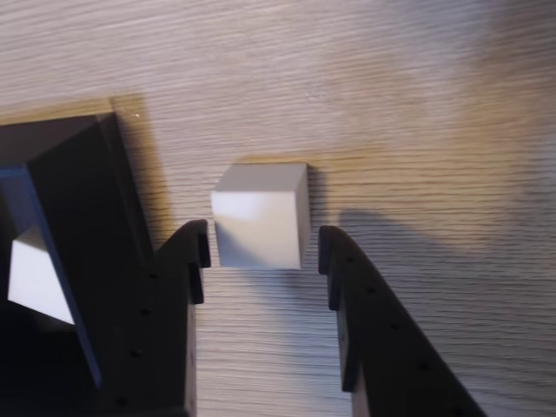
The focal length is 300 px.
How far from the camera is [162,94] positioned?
0.494 feet

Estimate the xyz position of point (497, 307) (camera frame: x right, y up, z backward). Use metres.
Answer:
(0.103, -0.044, -0.140)

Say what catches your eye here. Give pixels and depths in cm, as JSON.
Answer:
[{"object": "white block", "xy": [261, 217], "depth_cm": 12.3}, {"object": "black box", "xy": [88, 200], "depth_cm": 14.9}, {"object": "tabletop", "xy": [417, 95], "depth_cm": 13.0}]

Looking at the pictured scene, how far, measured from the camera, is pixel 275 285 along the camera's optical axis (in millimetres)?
172

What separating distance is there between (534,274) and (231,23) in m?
0.18

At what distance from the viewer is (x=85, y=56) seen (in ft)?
0.50

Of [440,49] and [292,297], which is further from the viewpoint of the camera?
[292,297]

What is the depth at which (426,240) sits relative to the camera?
0.464 feet

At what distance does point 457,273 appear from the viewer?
0.14 m

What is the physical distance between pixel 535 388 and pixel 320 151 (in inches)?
6.15

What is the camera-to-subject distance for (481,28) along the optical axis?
0.395 feet

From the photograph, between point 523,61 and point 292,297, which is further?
point 292,297

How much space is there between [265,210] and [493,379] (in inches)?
5.54

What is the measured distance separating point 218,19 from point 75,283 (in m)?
0.14

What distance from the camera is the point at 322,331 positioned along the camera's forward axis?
0.562 ft

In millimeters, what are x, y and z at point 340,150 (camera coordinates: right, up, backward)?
(30, 29, -141)

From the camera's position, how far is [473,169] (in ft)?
0.43
